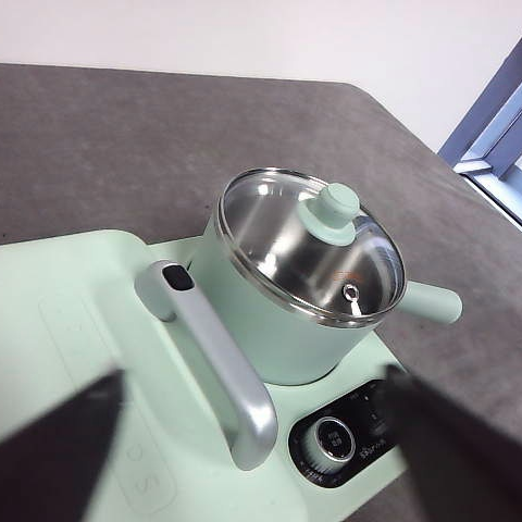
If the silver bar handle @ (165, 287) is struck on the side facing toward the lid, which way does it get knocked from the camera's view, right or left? left
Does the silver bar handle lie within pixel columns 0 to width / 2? yes
